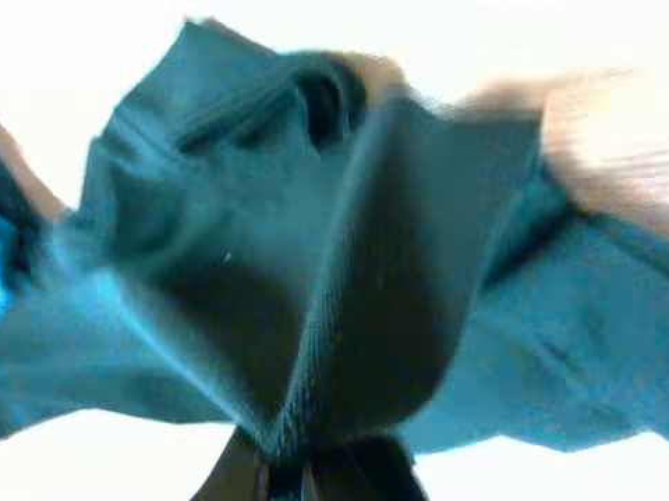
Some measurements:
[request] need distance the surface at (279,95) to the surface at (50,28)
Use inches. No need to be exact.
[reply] ~9 inches
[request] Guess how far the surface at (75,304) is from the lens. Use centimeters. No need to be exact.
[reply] ~30 centimeters
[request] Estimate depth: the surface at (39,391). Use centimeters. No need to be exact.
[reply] ~33 centimeters
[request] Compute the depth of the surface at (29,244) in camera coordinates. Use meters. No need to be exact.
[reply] ~0.39 meters
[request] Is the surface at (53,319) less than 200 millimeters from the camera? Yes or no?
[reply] no
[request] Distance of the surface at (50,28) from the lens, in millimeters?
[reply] ~316 millimeters
